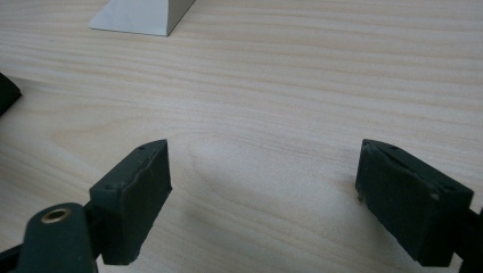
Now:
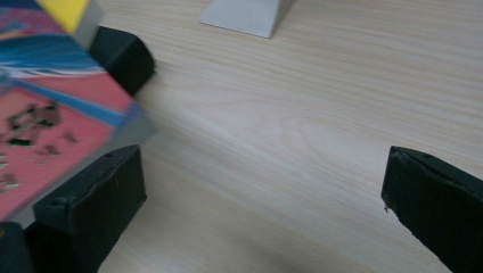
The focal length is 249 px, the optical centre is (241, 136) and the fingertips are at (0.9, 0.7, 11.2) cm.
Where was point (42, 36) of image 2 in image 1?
out of view
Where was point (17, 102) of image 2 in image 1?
out of view
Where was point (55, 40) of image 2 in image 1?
out of view
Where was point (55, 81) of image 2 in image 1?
out of view
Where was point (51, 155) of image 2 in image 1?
out of view
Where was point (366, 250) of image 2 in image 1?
out of view
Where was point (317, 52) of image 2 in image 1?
[223, 45]
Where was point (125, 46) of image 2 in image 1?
out of view
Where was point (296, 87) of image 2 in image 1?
[193, 92]
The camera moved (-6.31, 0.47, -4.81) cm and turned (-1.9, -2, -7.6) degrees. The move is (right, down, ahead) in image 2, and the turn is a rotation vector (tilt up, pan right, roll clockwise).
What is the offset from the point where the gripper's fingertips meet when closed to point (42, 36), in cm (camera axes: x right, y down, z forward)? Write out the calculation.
In image 1: out of view, so can't triangulate
Depth ≈ 14.5 cm
Right of the camera = (x - centre x) × depth / focal length = (42 - 241) × 14.5 / 249 = -11.6 cm
Down from the camera = (y - centre y) × depth / focal length = (36 - 136) × 14.5 / 249 = -5.8 cm
Offset = (right, down, depth) - fingertips = (-11.6, -5.8, 14.5) - (0.9, 0.7, 11.2) = (-12.5, -6.5, 3.3) cm
Is that point where the fingertips would close? no
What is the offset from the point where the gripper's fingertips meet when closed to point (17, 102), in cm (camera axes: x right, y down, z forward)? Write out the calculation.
In image 1: out of view, so can't triangulate
Depth ≈ 11.9 cm
Right of the camera = (x - centre x) × depth / focal length = (17 - 241) × 11.9 / 249 = -10.7 cm
Down from the camera = (y - centre y) × depth / focal length = (102 - 136) × 11.9 / 249 = -1.6 cm
Offset = (right, down, depth) - fingertips = (-10.7, -1.6, 11.9) - (0.9, 0.7, 11.2) = (-11.6, -2.3, 0.7) cm
Is that point where the fingertips would close? no
